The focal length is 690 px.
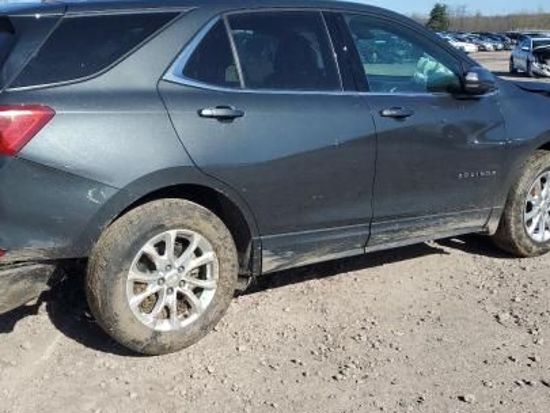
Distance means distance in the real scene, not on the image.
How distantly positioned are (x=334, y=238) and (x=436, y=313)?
0.77 meters

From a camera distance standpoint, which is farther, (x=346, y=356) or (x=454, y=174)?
(x=454, y=174)

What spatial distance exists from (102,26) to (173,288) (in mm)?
1359

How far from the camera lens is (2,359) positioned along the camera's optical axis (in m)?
3.46

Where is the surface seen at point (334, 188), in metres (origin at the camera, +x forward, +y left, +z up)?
(3.89, -0.33, 0.11)

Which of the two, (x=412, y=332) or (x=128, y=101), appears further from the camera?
(x=412, y=332)

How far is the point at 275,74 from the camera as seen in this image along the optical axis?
12.4ft

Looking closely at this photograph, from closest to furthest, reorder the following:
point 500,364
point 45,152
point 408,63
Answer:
point 45,152, point 500,364, point 408,63

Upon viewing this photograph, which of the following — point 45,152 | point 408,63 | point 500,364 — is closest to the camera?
point 45,152

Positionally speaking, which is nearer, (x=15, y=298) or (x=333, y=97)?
(x=15, y=298)

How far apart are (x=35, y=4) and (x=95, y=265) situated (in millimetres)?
1351

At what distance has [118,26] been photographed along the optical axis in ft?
10.9

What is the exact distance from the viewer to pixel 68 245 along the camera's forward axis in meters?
3.16

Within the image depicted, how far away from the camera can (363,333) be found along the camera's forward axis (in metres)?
3.87

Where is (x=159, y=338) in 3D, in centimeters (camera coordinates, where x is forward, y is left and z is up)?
(348, 58, -66)

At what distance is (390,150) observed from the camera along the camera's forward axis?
4.08 metres

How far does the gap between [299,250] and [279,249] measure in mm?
137

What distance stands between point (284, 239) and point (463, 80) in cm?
162

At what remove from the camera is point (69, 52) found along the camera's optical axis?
3.19 metres

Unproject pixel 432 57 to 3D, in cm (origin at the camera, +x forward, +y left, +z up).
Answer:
(444, -101, 96)

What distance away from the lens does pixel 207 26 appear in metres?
3.55

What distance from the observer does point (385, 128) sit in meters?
4.05

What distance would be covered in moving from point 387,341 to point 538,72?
24087 mm
